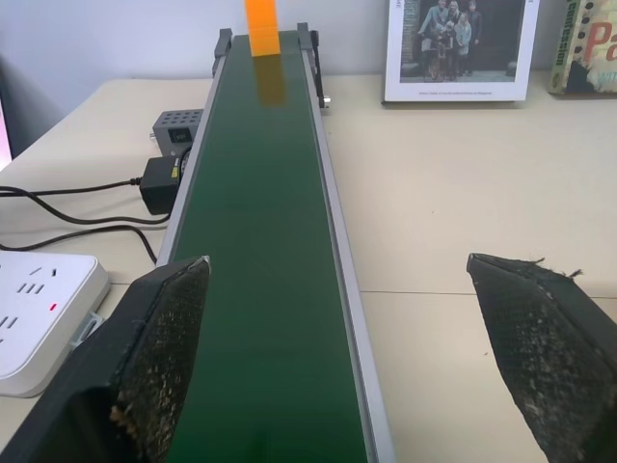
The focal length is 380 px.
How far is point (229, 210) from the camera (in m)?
0.222
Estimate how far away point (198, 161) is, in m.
0.267
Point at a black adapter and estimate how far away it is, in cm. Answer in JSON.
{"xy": [159, 183], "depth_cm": 32.5}
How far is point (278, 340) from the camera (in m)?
0.155
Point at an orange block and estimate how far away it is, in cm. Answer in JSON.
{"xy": [262, 23], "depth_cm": 42.0}
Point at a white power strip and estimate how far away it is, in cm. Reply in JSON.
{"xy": [52, 293], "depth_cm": 24.1}
